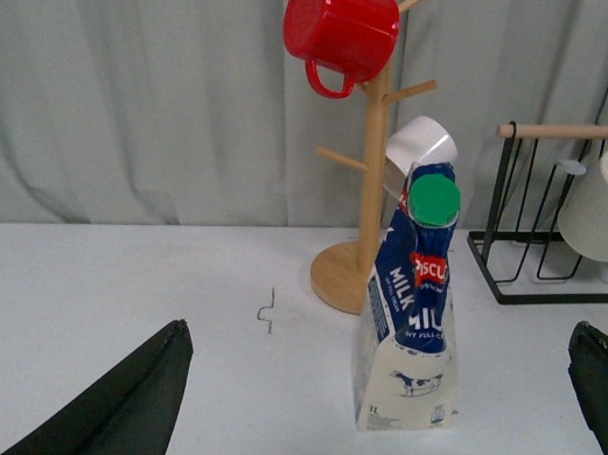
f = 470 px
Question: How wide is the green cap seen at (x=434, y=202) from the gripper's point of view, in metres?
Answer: 0.029 metres

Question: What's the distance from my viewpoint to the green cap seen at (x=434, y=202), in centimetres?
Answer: 25.4 centimetres

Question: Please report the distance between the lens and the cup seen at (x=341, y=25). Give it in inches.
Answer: 13.5 inches

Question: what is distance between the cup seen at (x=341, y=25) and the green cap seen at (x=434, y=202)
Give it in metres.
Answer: 0.170 metres

